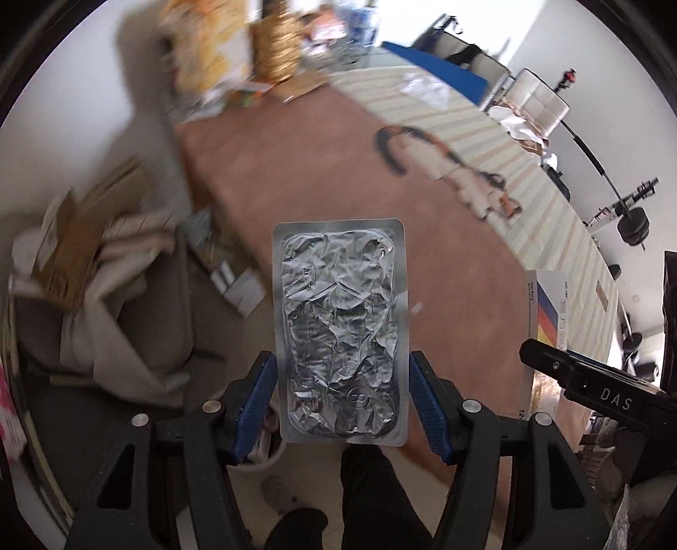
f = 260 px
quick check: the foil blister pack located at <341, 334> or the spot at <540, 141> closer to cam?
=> the foil blister pack located at <341, 334>
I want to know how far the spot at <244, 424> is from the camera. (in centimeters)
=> 7.0 centimeters
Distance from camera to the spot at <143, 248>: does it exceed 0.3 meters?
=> yes
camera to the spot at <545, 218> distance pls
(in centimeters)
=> 43.9 centimeters
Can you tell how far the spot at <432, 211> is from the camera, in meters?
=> 0.357 meters
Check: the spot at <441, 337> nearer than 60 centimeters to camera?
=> yes
